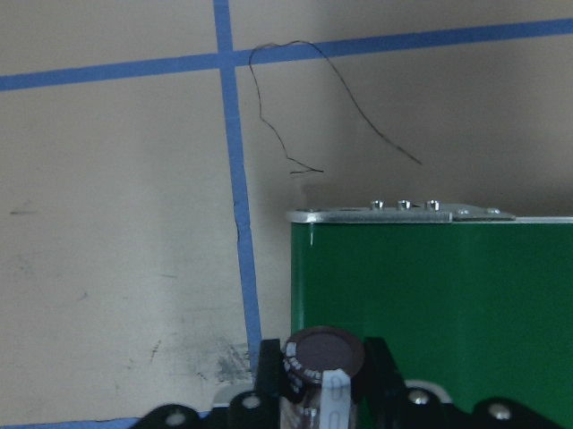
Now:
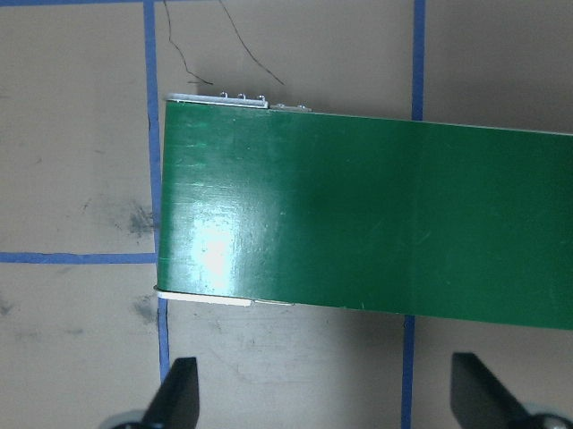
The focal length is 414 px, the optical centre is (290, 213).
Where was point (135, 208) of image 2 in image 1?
[225, 348]
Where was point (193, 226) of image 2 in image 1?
hidden
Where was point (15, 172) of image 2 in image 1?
[51, 314]
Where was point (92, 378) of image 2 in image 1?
out of view
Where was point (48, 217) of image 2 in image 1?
[102, 371]
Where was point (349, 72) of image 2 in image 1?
[510, 141]
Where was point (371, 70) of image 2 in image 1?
[539, 135]
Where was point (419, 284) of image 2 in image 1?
out of view
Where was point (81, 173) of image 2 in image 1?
[146, 308]
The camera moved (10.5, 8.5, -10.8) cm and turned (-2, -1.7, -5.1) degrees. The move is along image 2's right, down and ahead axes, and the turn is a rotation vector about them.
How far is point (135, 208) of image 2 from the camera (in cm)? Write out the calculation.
In image 1: (225, 348)
Lens distortion: small
Without the rotation = (225, 348) rotated by (2, 1.7, 5.1) degrees = (227, 326)
Disparity in y = 326 − 208 = 118 px
Pixels from centre = 326 − 213 = 113 px
Depth = (focal length × move down − pixels from centre × move ahead) ÷ disparity = (414 × 8.5 − 113 × (-10.8)) ÷ 118 = (3519 − (-1220.4)) ÷ 118 = 4739.4 ÷ 118 = 40.2 cm
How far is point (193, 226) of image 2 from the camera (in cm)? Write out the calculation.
In image 1: hidden, so can't triangulate
Estimated depth ≈ 32.8 cm
